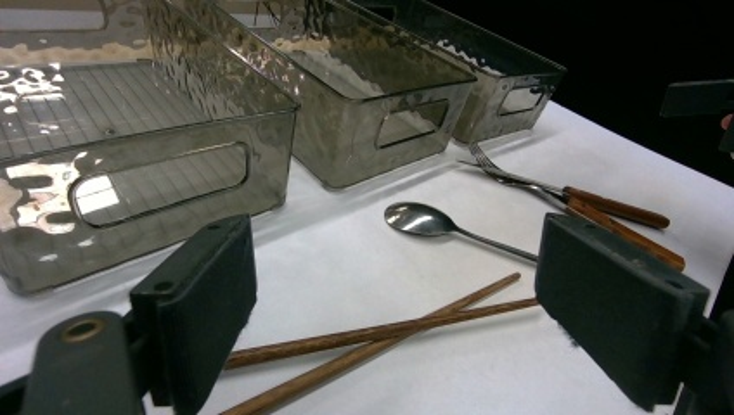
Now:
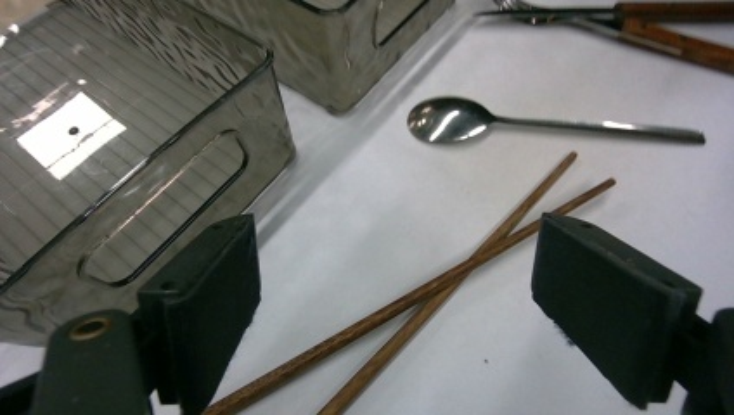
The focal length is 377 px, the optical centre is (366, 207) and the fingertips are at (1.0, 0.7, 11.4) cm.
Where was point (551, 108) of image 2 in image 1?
[505, 238]
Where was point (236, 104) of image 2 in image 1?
[258, 126]
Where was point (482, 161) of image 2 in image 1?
[439, 257]
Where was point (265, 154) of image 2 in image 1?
[255, 191]
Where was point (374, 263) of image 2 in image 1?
[322, 305]
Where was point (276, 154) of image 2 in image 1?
[264, 196]
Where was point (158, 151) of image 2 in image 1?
[171, 129]
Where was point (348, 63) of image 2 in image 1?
[352, 147]
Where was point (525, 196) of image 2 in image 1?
[470, 293]
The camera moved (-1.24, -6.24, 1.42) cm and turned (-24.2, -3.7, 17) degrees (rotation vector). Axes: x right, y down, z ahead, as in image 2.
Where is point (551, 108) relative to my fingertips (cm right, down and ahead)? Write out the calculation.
In image 1: (505, 238)
Lens distortion: small
With the camera's turn undone = (505, 238) rotated by (24.2, 3.7, -17) degrees = (524, 22)
Disparity in y = 22 - 108 = -86 px
Pixels from centre = 22 - 207 = -185 px
Depth = (focal length · move down - pixels from centre · move ahead) / disparity = (377 · (-6.24) - (-185) · 1.42) / (-86) = (-2352.48 - (-262.7)) / (-86) = -2089.78 / (-86) = 24.3 cm
Right of the camera = (x - centre x) · depth / focal length = (551 - 366) · 24.3 / 377 = 11.9 cm
Down from the camera = (y - centre y) · depth / focal length = (108 - 207) · 24.3 / 377 = -6.4 cm
From the fingertips = (right, down, depth) - fingertips = (11.9, -6.4, 24.3) - (1.0, 0.7, 11.4) = (10.9, -7.1, 12.9) cm
If I closed now, would that point be between the fingertips? no
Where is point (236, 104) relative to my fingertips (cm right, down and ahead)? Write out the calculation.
In image 1: (258, 126)
Lens distortion: small
With the camera's turn undone = (258, 126) rotated by (24.2, 3.7, -17) degrees = (219, -22)
Disparity in y = -22 - 104 = -126 px
Pixels from centre = -22 - 207 = -229 px
Depth = (focal length · move down - pixels from centre · move ahead) / disparity = (377 · (-6.24) - (-229) · 1.42) / (-126) = (-2352.48 - (-325.18)) / (-126) = -2027.3 / (-126) = 16.1 cm
Right of the camera = (x - centre x) · depth / focal length = (236 - 366) · 16.1 / 377 = -5.6 cm
Down from the camera = (y - centre y) · depth / focal length = (104 - 207) · 16.1 / 377 = -4.4 cm
From the fingertips = (right, down, depth) - fingertips = (-5.6, -4.4, 16.1) - (1.0, 0.7, 11.4) = (-6.6, -5.1, 4.7) cm
If I closed now, would that point be between the fingertips? no
